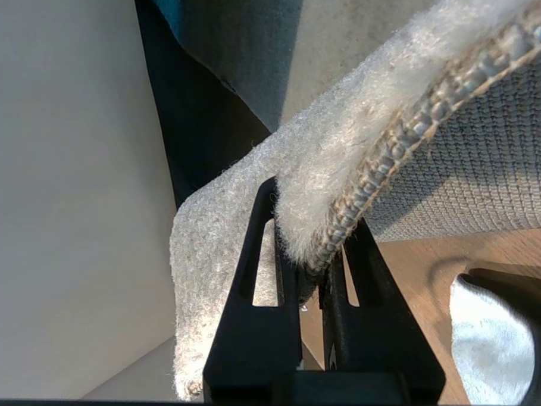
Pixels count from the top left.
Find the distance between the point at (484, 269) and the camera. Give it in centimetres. 27.3 centimetres.
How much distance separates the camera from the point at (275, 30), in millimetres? 356 millimetres.
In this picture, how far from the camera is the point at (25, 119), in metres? 0.220 metres.
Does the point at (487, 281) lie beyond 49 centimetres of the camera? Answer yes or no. No.
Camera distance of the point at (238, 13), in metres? 0.391 metres.
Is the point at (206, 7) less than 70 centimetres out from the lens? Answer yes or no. Yes.
